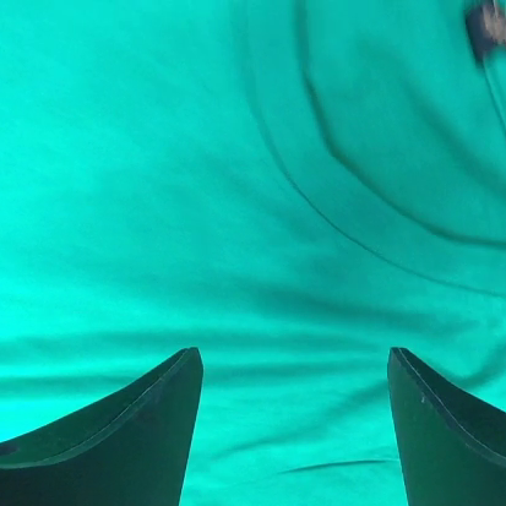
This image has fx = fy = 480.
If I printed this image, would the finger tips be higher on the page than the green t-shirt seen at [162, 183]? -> No.
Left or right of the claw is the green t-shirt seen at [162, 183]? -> Left, that's it.
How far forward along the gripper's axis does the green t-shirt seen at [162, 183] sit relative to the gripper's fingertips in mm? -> Approx. 68 millimeters.
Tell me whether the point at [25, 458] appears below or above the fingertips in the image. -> In the image, the point at [25, 458] is below the fingertips.
